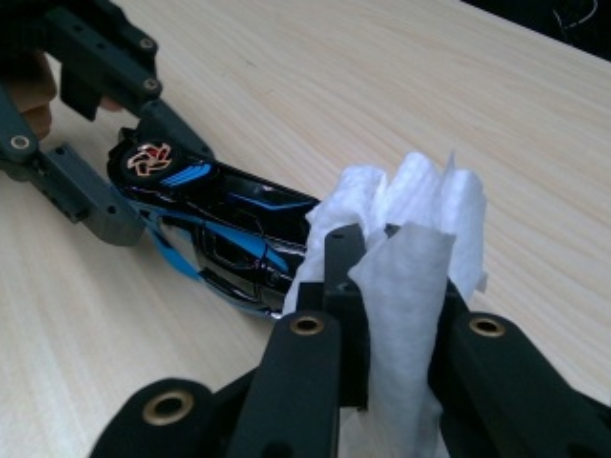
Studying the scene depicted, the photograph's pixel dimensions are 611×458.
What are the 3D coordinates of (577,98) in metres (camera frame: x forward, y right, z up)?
(0.306, 0.210, 0.101)

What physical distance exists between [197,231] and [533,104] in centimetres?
27.5

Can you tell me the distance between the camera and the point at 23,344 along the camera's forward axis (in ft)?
0.583

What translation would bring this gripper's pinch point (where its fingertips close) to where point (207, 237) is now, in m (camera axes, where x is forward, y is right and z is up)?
(0.033, -0.049, 0.004)

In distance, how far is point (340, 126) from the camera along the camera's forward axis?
279 mm

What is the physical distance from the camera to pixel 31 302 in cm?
19.1

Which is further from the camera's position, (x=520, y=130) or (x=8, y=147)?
(x=520, y=130)

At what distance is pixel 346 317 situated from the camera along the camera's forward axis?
0.076 metres

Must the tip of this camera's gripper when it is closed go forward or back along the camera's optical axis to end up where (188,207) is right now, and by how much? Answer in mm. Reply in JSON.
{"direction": "forward", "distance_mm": 33}

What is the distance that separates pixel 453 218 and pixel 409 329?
3.6cm

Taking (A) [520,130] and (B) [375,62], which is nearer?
(A) [520,130]

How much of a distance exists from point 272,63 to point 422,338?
0.307 meters

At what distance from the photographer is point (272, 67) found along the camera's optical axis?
0.331m

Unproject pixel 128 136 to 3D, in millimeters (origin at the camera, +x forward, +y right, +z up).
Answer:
(170, -70, 37)

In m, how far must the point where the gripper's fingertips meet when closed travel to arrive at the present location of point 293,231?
0.034

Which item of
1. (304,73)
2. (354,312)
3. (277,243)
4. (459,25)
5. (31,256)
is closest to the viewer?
(354,312)

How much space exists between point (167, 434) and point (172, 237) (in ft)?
0.386

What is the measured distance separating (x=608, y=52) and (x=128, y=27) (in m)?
1.887

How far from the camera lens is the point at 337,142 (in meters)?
0.267

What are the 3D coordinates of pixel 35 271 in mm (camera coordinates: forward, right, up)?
(202, -127, -20)

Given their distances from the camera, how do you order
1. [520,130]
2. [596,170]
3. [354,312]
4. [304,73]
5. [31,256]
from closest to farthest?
1. [354,312]
2. [31,256]
3. [596,170]
4. [520,130]
5. [304,73]

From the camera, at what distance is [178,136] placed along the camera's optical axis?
6.87 inches

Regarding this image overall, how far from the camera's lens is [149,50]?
18.9 centimetres

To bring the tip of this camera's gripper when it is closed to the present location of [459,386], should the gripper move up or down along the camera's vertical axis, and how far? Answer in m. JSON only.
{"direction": "down", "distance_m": 0.019}

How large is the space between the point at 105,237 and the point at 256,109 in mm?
160

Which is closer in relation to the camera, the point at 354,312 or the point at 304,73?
the point at 354,312

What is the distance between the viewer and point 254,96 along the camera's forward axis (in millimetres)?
303
